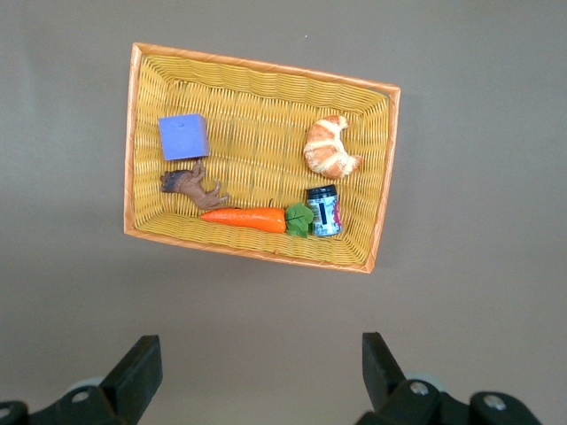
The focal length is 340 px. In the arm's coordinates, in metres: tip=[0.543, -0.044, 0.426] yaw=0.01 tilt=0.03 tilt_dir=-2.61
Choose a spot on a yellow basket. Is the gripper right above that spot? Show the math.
Yellow basket: at (260, 106)
Going straight down, the gripper lands at: (283, 218)
Error right in the picture ≈ -0.034 m
Error up in the picture ≈ 0.179 m
Picture right, in the arm's axes = (cos(yaw), sin(yaw)) = (cos(0.01), sin(0.01)) = (1.000, 0.010)
Picture up, in the arm's axes = (-sin(yaw), cos(yaw)) = (-0.010, 1.000)
Move = error right × picture right + error up × picture up = -0.034 × (1.000, 0.010) + 0.179 × (-0.010, 1.000) = (-0.036, 0.179) m
New position = tip + move = (0.543, -0.044) + (-0.036, 0.179) = (0.507, 0.135) m
Length of the move = √((-0.036)² + 0.179²) = 0.183 m
Lined up (within 0.02 m)? 0.183 ≥ 0.02, so no
